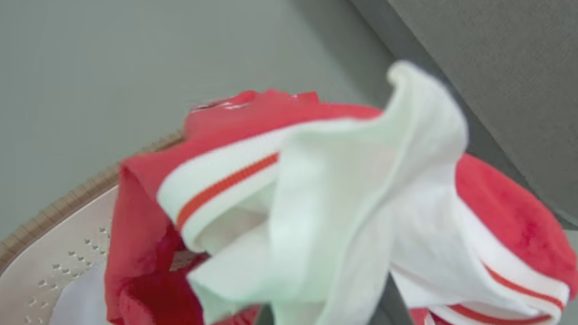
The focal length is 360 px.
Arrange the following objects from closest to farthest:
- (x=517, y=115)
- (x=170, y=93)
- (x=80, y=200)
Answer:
(x=80, y=200), (x=517, y=115), (x=170, y=93)

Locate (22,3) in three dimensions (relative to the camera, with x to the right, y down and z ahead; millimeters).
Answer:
(-320, -191, 473)

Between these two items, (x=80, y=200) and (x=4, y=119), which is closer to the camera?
(x=80, y=200)

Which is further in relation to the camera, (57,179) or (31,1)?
(31,1)

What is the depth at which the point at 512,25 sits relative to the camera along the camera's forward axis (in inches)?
11.90

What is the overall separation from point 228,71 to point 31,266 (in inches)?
12.52

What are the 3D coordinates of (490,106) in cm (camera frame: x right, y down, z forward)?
(19.9, -5.6, 34.5)

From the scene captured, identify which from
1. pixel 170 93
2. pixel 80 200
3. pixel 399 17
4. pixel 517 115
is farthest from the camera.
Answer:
pixel 170 93

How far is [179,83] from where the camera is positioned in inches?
18.64

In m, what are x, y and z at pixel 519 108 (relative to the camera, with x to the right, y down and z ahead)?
(0.216, -0.051, 0.324)

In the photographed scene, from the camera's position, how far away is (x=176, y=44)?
496 mm

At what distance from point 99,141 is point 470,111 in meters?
0.401

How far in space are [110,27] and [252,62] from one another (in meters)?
0.183

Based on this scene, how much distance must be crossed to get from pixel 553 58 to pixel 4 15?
0.587 m

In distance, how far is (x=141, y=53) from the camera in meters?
0.481

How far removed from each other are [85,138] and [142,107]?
0.230 ft

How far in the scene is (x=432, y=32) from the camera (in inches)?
14.28

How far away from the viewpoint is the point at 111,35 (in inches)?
19.04

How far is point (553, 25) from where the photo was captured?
0.281 meters

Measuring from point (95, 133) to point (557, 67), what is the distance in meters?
0.462

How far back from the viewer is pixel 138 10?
1.664 ft

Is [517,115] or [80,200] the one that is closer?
[80,200]

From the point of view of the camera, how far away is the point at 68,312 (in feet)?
0.962
